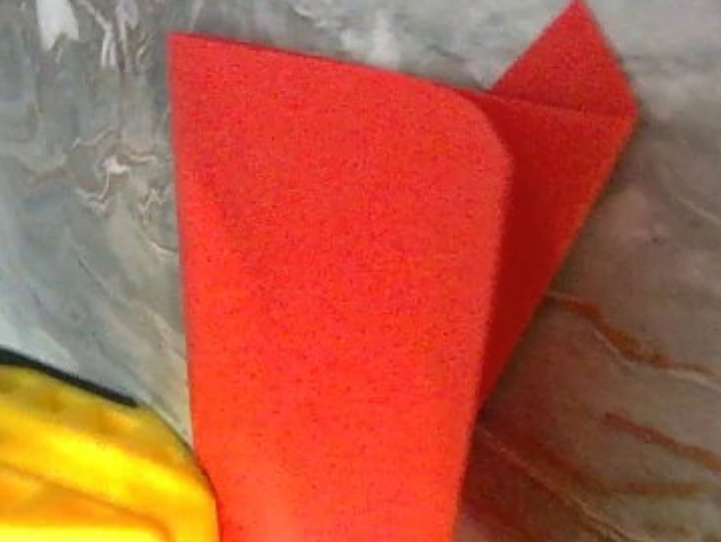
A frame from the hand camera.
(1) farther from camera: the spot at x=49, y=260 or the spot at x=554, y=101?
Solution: Out of the spot at x=49, y=260 and the spot at x=554, y=101, the one further from the camera is the spot at x=49, y=260.
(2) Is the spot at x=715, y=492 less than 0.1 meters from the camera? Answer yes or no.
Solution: yes
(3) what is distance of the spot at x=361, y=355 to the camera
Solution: The picture puts the spot at x=361, y=355 at a depth of 0.102 meters.
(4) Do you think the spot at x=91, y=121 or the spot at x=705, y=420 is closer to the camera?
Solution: Between the spot at x=91, y=121 and the spot at x=705, y=420, the one that comes first in depth is the spot at x=705, y=420.
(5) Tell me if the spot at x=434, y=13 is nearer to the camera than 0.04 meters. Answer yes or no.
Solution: no
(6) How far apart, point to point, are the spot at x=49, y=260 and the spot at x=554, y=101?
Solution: The spot at x=49, y=260 and the spot at x=554, y=101 sit about 0.165 meters from each other.
